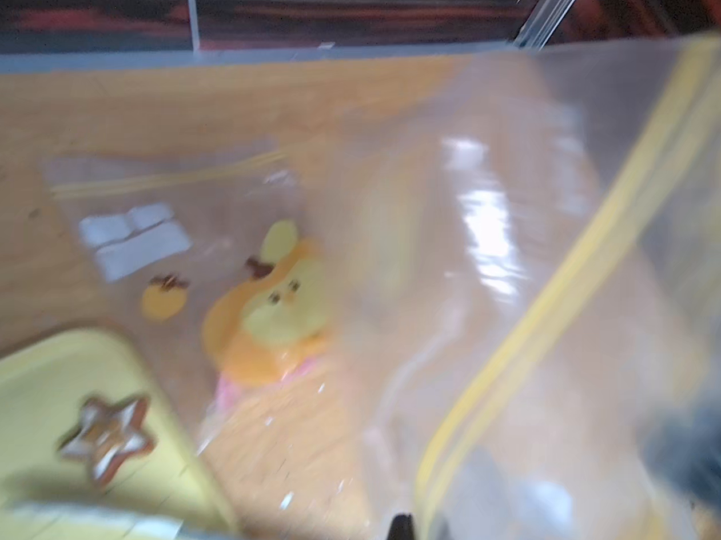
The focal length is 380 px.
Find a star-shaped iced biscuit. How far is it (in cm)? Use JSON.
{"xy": [110, 436], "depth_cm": 25.7}
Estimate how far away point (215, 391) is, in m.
0.289
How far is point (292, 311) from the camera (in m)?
0.310
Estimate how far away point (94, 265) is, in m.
0.284
